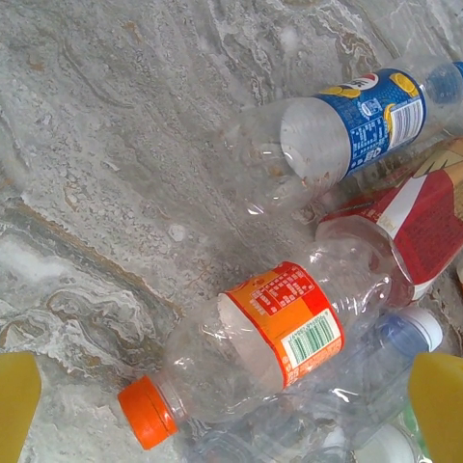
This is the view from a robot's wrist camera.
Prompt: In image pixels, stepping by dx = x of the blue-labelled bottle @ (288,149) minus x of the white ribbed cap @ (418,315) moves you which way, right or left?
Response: Left.

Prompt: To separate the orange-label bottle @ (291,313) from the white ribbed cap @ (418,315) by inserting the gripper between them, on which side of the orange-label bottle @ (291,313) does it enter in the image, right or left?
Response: Right.

